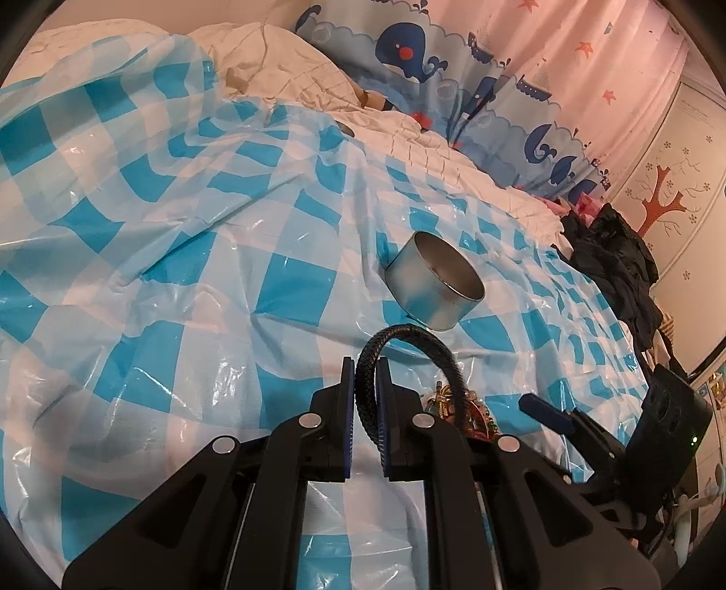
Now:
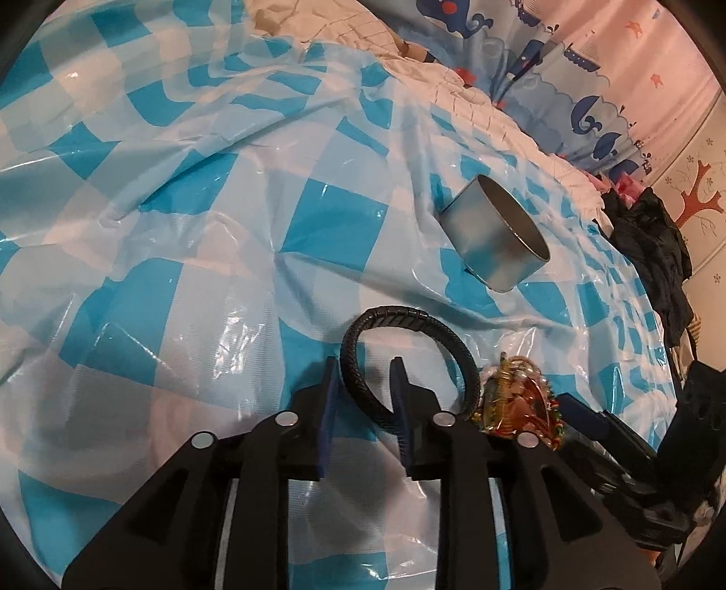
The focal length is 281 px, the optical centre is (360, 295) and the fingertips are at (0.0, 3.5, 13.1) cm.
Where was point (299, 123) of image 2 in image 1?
[263, 202]
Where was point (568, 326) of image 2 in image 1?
[510, 352]
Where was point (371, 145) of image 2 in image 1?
[324, 216]
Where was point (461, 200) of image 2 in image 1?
[402, 255]
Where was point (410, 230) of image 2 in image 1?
[355, 290]
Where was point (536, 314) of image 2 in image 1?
[474, 346]
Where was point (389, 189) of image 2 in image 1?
[338, 257]
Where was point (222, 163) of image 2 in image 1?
[204, 241]
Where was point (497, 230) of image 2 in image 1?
[430, 281]
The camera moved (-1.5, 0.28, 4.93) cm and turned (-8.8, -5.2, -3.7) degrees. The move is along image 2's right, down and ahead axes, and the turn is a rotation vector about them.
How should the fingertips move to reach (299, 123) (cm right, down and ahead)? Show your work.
Same point in image 1: (263, 202)
Lens distortion: too large to triangulate
Depth ≈ 18.1 cm
Right of the camera ≈ -4.7 cm
Down from the camera ≈ -13.1 cm
Offset = (right, down, depth) − fingertips = (-4.7, -13.1, 18.1) − (0.0, 3.5, 13.1) = (-4.7, -16.6, 5.0) cm
Between the fingers? no
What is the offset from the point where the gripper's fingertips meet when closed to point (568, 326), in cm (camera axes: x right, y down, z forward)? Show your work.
Same point in image 1: (510, 352)
Lens distortion: too large to triangulate
Depth ≈ 21.8 cm
Right of the camera ≈ 20.3 cm
Down from the camera ≈ 3.0 cm
Offset = (right, down, depth) − fingertips = (20.3, 3.0, 21.8) − (0.0, 3.5, 13.1) = (20.3, -0.5, 8.7) cm
Between the fingers? no
